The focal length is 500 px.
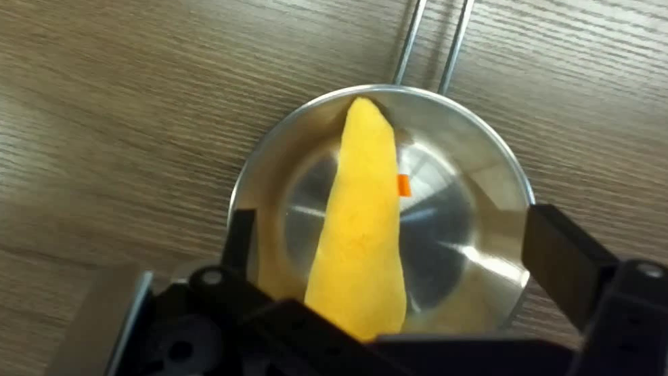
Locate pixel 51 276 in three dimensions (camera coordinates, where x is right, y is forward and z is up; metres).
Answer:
(-0.152, 0.261, -0.048)

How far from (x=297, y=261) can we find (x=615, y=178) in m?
0.159

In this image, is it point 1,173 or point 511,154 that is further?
point 1,173

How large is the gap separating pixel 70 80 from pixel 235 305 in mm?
199

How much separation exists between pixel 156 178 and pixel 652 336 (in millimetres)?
220

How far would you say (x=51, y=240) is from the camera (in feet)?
0.848

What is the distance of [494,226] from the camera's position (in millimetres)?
239

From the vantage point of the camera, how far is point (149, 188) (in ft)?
0.830

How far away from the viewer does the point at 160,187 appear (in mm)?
253

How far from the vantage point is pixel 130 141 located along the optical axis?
0.820 feet

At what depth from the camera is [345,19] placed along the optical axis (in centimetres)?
23.7

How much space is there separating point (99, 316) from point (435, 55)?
0.192m

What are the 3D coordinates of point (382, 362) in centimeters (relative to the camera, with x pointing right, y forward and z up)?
(0.8, 8.1, -2.8)

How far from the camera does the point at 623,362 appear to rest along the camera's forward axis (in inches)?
3.29

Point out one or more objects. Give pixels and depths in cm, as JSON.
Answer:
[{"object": "plushie", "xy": [359, 229], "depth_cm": 19.1}]

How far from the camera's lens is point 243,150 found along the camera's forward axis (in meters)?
0.249

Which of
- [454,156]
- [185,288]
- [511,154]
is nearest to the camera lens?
[185,288]

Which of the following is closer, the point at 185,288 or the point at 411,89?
the point at 185,288
